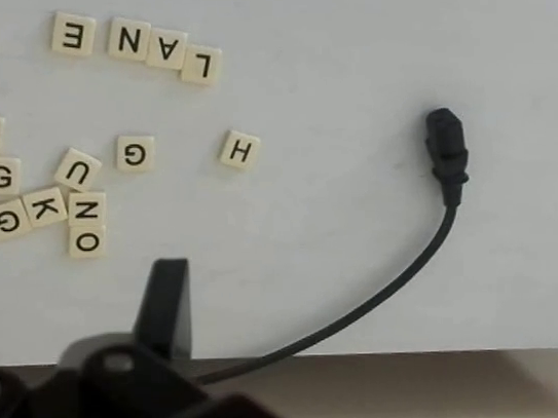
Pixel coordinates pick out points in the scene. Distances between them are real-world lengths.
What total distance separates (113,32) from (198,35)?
0.043m

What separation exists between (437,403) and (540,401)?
0.327 ft

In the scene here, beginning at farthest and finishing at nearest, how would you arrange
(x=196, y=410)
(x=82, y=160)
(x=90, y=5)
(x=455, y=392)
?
(x=455, y=392), (x=82, y=160), (x=90, y=5), (x=196, y=410)

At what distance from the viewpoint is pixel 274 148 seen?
41.5cm

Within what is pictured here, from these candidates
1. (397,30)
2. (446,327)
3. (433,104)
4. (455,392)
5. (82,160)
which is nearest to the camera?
(82,160)

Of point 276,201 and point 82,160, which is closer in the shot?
point 82,160

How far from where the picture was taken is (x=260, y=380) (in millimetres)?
564

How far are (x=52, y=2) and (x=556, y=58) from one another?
0.292 m

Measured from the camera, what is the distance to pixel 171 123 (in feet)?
1.272

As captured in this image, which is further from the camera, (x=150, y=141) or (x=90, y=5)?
(x=150, y=141)

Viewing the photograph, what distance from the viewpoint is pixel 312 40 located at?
39.6 centimetres

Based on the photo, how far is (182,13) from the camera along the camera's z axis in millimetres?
366

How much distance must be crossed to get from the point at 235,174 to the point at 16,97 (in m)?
0.122

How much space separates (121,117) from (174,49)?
0.043 metres

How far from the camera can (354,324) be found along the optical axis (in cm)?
48.8

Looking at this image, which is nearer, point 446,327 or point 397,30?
point 397,30

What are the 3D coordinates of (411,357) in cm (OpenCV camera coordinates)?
(11.1, 12.5, 64.2)

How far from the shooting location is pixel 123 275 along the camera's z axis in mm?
416

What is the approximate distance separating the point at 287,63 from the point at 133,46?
83 mm

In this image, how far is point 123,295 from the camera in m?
0.421

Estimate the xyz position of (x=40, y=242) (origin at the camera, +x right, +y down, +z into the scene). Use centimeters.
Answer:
(-12.5, 1.8, 39.1)

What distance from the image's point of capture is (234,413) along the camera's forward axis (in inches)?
3.77

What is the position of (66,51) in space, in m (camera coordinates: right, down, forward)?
(-0.101, -0.074, 0.352)
